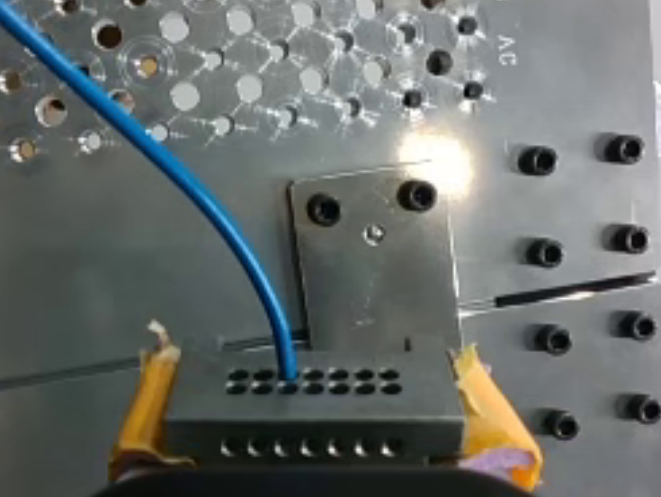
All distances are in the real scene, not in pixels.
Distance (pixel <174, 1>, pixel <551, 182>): 133 mm.
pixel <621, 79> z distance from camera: 270 mm.
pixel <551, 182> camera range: 270 mm.
